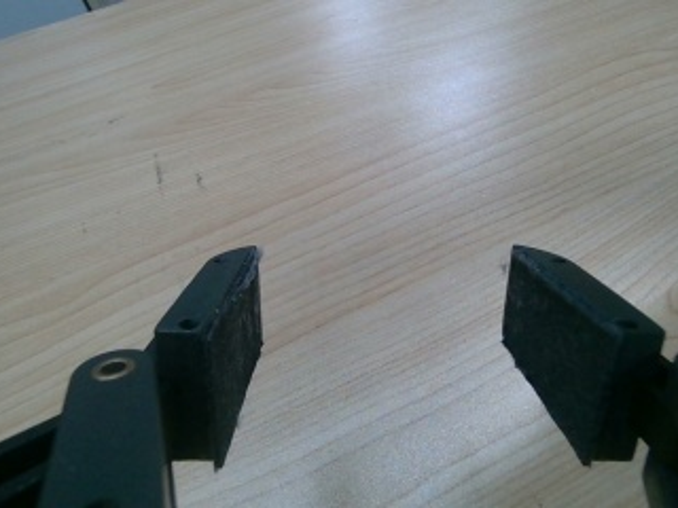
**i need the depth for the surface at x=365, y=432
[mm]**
The surface at x=365, y=432 sits about 154 mm away.

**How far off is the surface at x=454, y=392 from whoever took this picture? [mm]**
That's 159 mm.

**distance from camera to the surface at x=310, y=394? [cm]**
The camera is 16.5 cm from the surface at x=310, y=394.

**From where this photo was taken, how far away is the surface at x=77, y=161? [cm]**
The surface at x=77, y=161 sits about 27.6 cm away.

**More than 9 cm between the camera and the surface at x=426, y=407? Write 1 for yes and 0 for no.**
1

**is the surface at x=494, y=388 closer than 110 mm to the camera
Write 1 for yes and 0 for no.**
0

